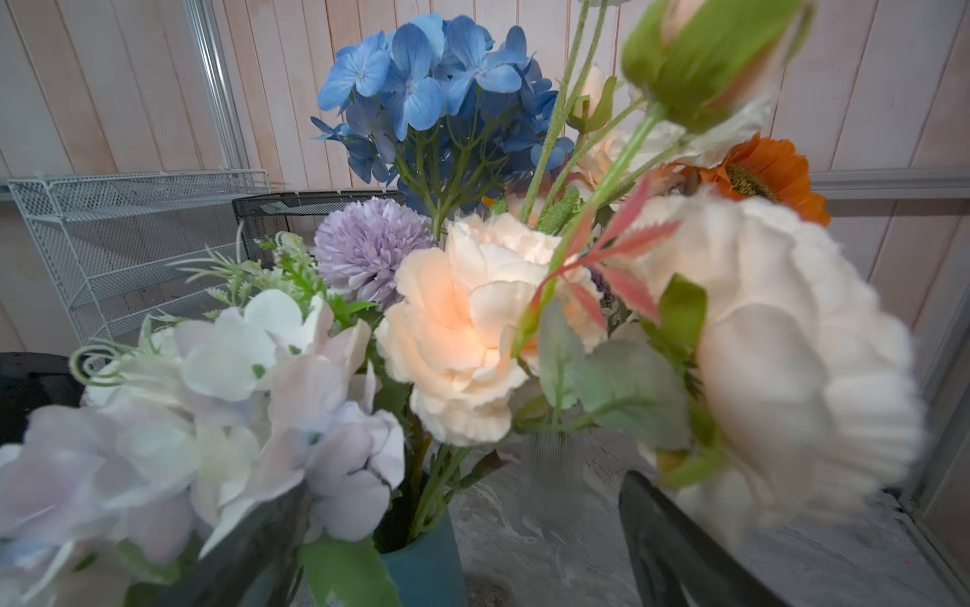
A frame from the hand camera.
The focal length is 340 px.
Prompt: If the photo is rotated 90 degrees clockwise, which ends up farther right: the teal vase at (x=426, y=563) or the orange poppy at (x=763, y=169)?
Response: the orange poppy

Prompt: Pulling the orange poppy at (x=763, y=169) toward the side edge of the photo it's farthest from: left or right?
Response: left

Prompt: A gripper sweeps horizontally across the image from the left edge to the right edge. Which does it pass first, the orange poppy at (x=763, y=169) or the teal vase at (x=426, y=563)?
Response: the teal vase

